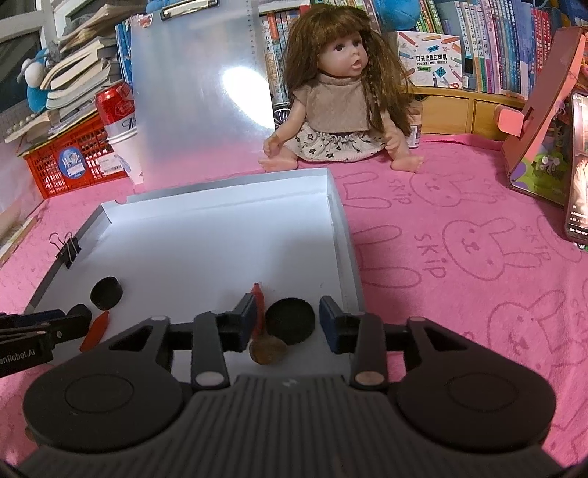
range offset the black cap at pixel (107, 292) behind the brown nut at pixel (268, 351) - 57 mm.
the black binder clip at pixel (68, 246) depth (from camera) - 237 mm.
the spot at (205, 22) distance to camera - 326 mm.
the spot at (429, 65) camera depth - 342 mm.
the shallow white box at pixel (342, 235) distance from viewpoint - 206 mm.
